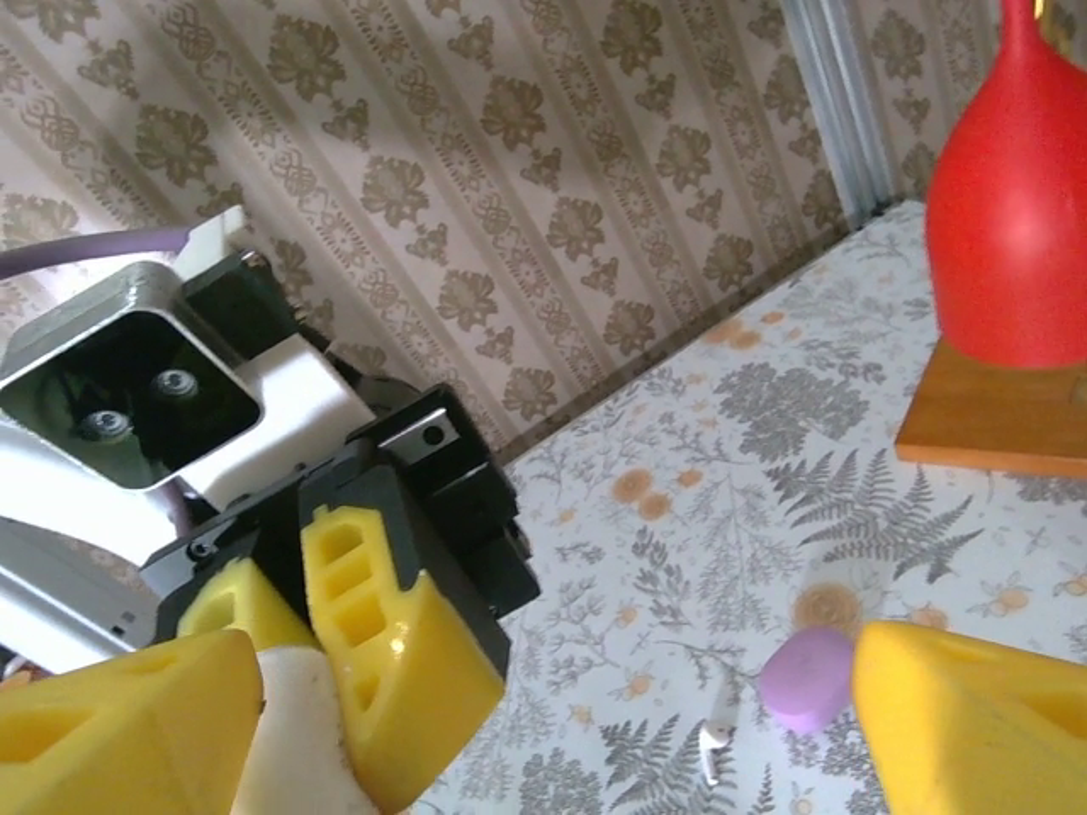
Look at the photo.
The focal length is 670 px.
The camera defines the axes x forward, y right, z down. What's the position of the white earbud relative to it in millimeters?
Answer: (390, 99, 194)
